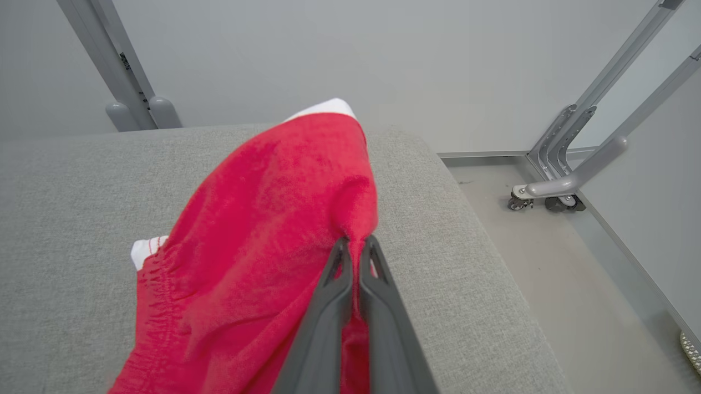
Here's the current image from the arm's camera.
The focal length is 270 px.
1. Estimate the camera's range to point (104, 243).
0.187 m.
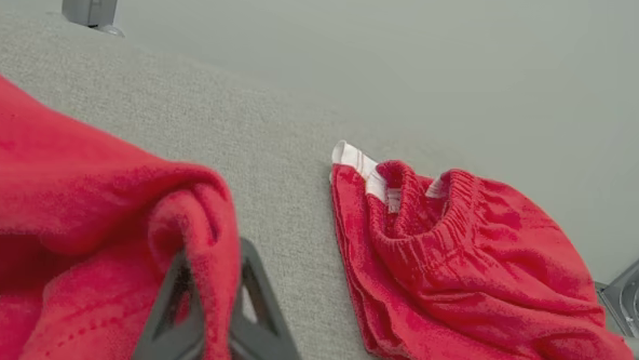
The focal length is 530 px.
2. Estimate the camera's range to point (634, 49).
0.784 m.
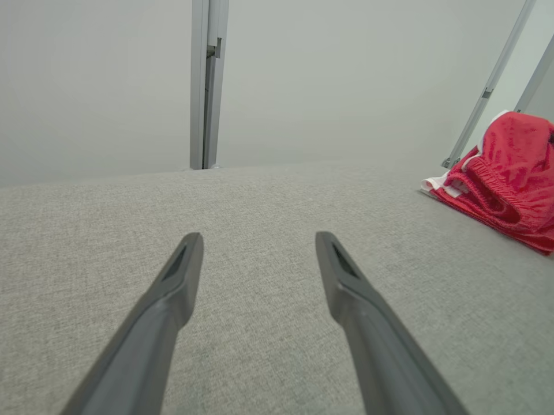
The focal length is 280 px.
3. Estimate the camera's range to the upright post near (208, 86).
0.587 m.
